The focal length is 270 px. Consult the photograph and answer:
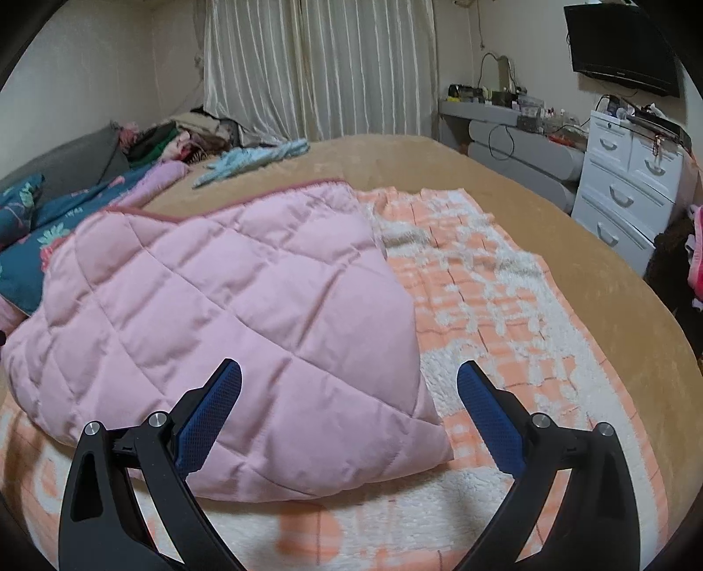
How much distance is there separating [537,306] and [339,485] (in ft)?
0.914

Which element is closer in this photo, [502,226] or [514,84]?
[502,226]

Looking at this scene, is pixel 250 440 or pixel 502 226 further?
pixel 502 226

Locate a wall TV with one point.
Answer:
(624, 48)

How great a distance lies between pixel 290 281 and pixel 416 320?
0.462 ft

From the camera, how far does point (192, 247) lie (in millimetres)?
203

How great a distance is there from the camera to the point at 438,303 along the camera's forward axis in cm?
28.0

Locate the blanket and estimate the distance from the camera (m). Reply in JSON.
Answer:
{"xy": [492, 308], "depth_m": 0.265}

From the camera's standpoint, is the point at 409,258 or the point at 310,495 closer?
the point at 310,495

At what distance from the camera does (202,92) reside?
71.45 inches

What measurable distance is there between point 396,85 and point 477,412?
2.747m

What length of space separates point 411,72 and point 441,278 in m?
2.608

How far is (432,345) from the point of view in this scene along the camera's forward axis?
23.4 centimetres

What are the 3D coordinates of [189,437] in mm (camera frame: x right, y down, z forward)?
(-47, 44, 60)

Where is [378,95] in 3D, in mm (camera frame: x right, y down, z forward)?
(277, -1812, 2047)

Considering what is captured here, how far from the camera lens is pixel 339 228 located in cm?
21.7

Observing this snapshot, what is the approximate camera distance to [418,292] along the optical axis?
0.295m

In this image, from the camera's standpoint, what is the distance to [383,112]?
7.081 feet

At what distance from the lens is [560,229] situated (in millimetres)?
396
